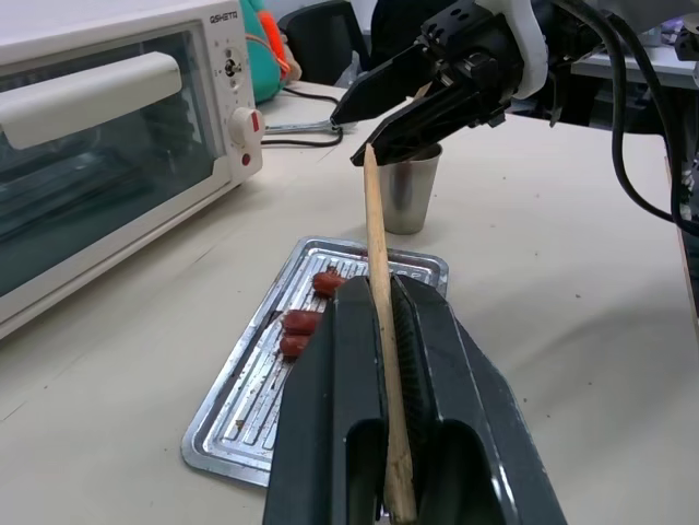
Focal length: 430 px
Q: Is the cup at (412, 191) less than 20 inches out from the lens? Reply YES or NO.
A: YES
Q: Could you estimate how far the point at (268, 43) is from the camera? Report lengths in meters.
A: The camera is 0.650 meters from the point at (268, 43).
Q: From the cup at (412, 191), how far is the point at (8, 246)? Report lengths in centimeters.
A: roughly 31.3 centimeters
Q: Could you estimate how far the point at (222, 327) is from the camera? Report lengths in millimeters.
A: It's roughly 326 millimeters from the lens.
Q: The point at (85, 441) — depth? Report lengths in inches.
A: I'd estimate 9.9 inches.
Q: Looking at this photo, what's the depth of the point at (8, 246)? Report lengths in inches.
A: The camera is 11.0 inches from the point at (8, 246).
